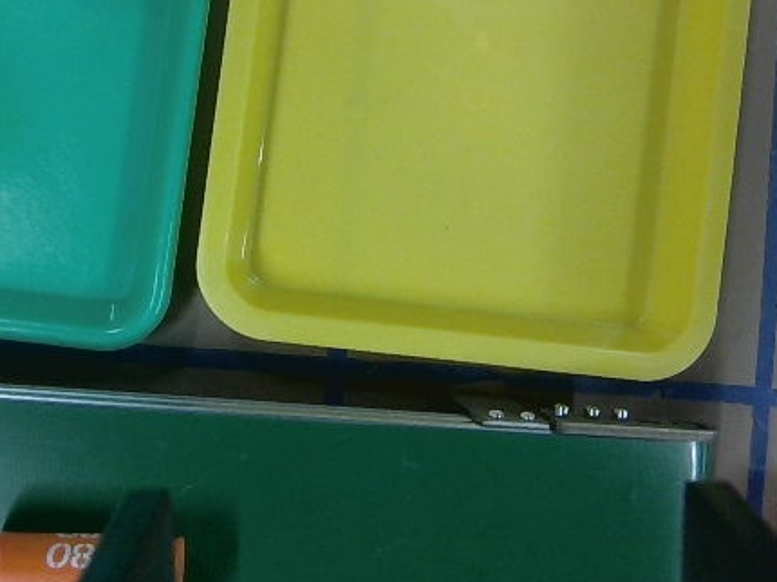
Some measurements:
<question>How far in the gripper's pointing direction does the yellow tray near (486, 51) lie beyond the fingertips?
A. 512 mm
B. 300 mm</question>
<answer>B. 300 mm</answer>
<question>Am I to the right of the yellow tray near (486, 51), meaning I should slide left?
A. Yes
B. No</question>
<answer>B. No</answer>
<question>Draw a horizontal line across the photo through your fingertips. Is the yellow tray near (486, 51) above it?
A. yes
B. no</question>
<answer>A. yes</answer>
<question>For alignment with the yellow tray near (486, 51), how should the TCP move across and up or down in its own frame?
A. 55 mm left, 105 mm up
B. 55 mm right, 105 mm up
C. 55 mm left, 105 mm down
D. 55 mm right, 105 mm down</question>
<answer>B. 55 mm right, 105 mm up</answer>
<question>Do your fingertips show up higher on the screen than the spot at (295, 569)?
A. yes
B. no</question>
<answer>A. yes</answer>
